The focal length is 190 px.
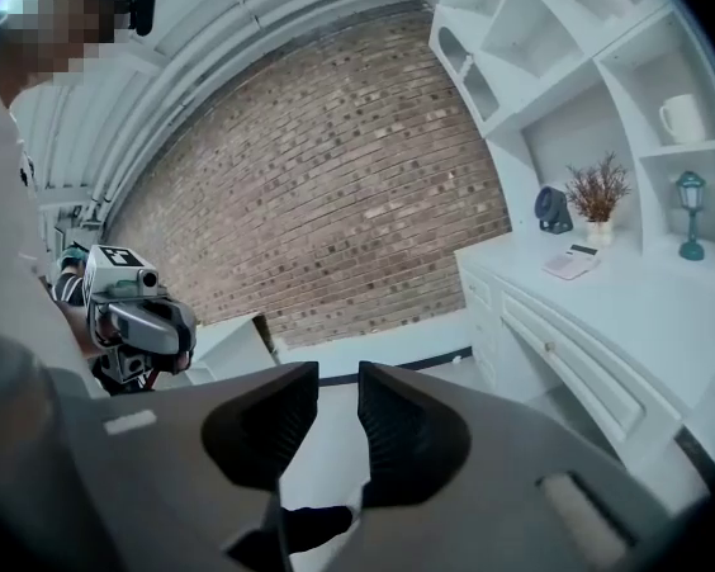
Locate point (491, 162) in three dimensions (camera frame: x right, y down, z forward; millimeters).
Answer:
(788, -688, 869)

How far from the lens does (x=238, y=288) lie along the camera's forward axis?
1.306 meters

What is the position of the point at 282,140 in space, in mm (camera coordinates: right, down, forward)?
(-457, -905, 946)

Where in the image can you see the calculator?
[569, 261]

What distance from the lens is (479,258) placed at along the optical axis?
0.738 metres

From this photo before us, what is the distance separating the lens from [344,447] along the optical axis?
91.8 centimetres

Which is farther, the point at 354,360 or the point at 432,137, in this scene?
the point at 354,360

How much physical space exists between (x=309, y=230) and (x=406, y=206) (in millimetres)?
585

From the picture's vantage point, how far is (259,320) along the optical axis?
4.503 ft

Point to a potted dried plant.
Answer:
[595, 194]

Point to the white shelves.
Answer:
(645, 93)

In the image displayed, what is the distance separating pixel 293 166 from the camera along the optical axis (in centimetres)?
99.8

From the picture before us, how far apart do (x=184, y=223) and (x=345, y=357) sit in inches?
67.11

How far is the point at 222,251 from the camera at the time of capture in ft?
4.027

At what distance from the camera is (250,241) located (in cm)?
117.7

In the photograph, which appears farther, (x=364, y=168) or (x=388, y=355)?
(x=388, y=355)

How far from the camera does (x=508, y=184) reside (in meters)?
0.781

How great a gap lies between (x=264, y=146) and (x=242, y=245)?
69.1 centimetres

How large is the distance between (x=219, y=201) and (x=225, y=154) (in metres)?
0.347

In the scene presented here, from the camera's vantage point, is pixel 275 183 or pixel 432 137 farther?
pixel 275 183
